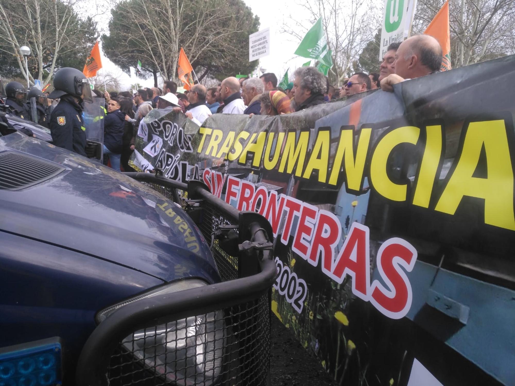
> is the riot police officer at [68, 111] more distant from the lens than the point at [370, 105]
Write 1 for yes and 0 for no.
1
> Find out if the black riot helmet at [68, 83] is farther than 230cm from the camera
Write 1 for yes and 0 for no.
1
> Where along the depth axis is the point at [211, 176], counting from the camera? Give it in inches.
About 153.5in
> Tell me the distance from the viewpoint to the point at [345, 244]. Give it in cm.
About 265.0cm
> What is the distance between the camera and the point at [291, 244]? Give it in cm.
About 299.4cm
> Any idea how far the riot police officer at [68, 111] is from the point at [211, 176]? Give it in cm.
About 158.3cm
